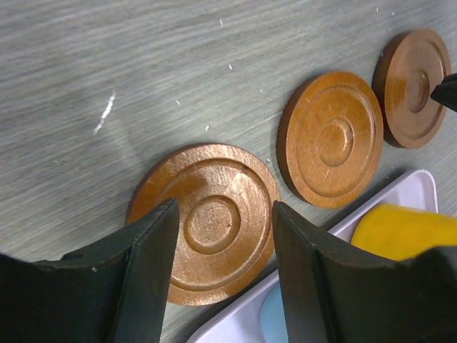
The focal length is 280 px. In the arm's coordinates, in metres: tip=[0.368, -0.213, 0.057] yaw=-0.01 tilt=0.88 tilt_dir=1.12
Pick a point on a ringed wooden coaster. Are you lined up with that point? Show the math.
Ringed wooden coaster: pixel (226, 191)
Spot straight below the gripper: (199, 193)
Error right in the image ≈ 0.020 m
Error up in the image ≈ -0.001 m
Image right, in the arm's axes = (cos(yaw), sin(yaw)) = (cos(-0.01), sin(-0.01)) = (1.000, -0.010)
Image up, in the arm's axes = (-sin(yaw), cos(yaw)) = (0.010, 1.000)
Move = error right * image right + error up * image up = 0.020 * (1.000, -0.010) + (-0.001) * (0.010, 1.000) = (0.020, -0.001) m
Target = tip + move = (0.368, -0.213) + (0.020, -0.001) = (0.388, -0.214) m
Distance to move = sqrt(0.020^2 + (-0.001)^2) = 0.02002 m
Lined up (within 0.02 m)? 0.02002 >= 0.02, so no
